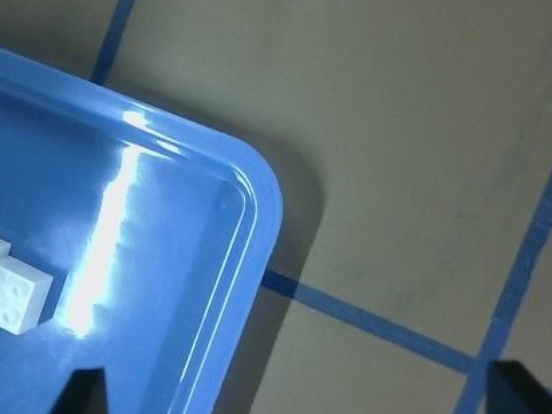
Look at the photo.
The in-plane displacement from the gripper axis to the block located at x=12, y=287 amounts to 141 millimeters left and 36 millimeters down.
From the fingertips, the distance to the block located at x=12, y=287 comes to 231 millimeters.
